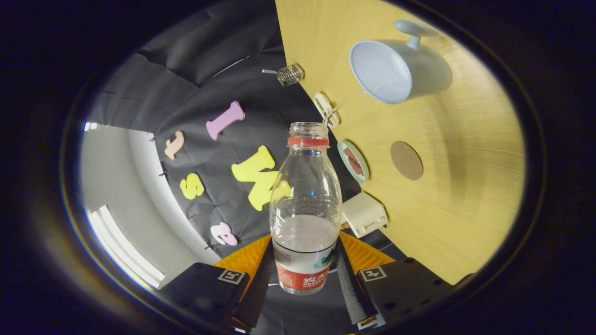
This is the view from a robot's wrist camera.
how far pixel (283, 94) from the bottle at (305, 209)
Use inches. Around 34.5 in
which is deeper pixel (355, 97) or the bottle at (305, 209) Pixel (355, 97)
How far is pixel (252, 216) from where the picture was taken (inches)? Around 37.4 in
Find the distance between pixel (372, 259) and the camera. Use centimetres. Around 8.4 cm
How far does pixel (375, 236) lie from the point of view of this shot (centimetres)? Around 86.4 cm
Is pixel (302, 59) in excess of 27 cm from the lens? Yes
